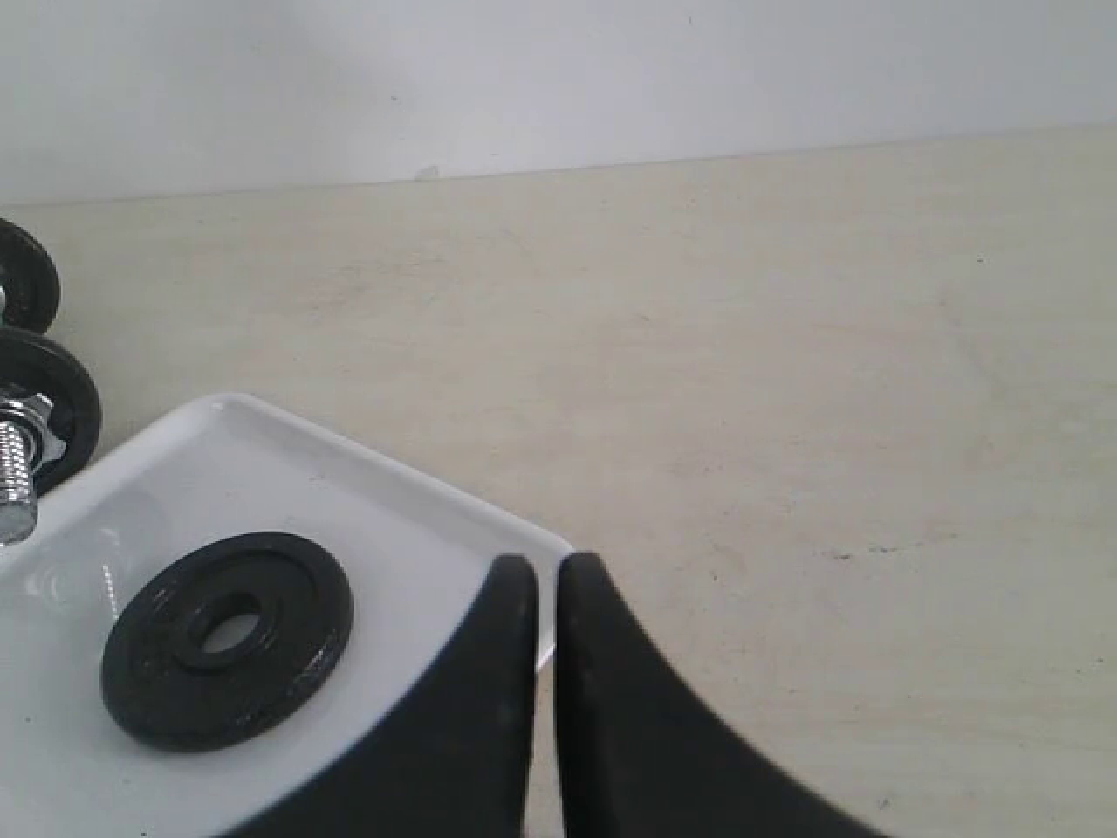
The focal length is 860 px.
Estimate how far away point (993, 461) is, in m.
0.363
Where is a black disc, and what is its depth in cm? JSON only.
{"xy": [184, 697], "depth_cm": 30.6}
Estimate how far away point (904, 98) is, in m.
0.611
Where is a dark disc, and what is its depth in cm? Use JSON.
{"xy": [37, 365], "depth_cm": 40.3}
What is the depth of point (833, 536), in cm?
34.2
